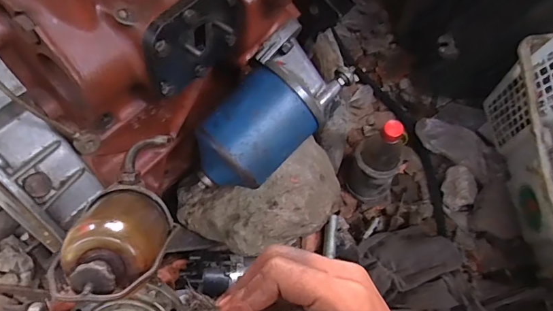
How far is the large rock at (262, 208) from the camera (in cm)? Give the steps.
Opposite edges: (180, 223), (332, 166)
Actual size ~ 23.7 cm
Apparent size = sqrt((332 - 180)**2 + (223 - 166)**2) = 162 px
Focal length ~ 420 px
Distance = focal length * actual size / apparent size = 420 * 23.7 / 162 = 61.4 cm
